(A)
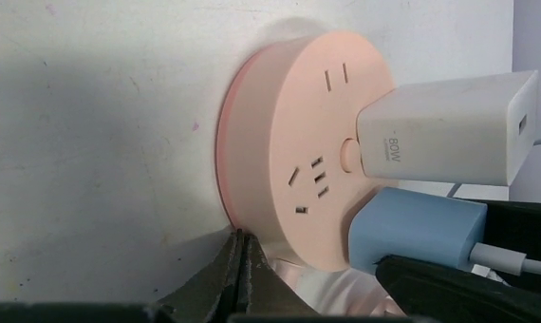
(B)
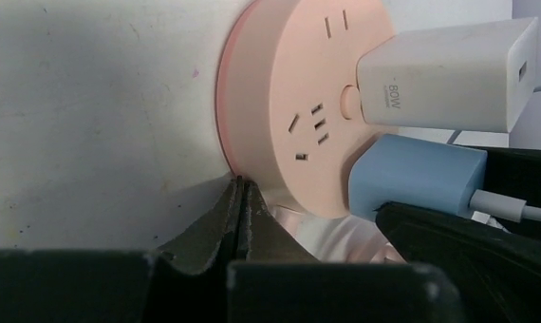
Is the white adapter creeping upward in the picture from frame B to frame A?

no

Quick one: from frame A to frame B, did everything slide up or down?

up

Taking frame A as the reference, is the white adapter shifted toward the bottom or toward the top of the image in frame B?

toward the top

